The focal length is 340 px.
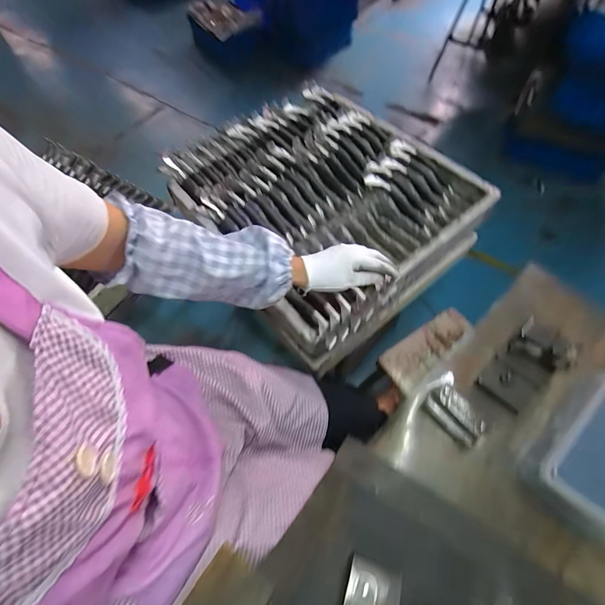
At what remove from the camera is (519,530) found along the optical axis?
1.225 feet

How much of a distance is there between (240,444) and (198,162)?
0.64 meters

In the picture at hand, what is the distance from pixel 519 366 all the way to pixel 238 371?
0.40m

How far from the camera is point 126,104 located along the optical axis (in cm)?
226.5

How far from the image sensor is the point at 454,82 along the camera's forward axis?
7.688 ft

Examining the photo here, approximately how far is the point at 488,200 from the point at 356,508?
68.8 cm

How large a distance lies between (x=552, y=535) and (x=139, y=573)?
46.3 cm

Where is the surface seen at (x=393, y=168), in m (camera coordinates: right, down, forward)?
(0.211, -0.312, 0.782)

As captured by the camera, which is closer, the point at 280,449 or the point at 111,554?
the point at 111,554

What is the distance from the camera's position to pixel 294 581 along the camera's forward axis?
0.37 metres

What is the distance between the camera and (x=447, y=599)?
36.9 cm

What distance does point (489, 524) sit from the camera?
1.257 ft

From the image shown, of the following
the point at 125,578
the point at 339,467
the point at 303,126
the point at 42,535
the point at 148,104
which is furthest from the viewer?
the point at 148,104

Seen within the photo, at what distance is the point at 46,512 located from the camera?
18.4cm

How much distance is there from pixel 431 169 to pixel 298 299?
46.7cm

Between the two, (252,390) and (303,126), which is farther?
(303,126)

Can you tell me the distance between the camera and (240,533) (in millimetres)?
418

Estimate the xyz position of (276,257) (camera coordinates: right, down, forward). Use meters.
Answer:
(-0.034, -0.059, 0.444)

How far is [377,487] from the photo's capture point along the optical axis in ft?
1.37

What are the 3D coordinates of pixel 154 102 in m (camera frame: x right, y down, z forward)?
(-0.989, -1.343, 2.249)

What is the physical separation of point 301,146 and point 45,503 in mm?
796

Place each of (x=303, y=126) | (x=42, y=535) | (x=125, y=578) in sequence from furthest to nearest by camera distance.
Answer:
(x=303, y=126) → (x=125, y=578) → (x=42, y=535)
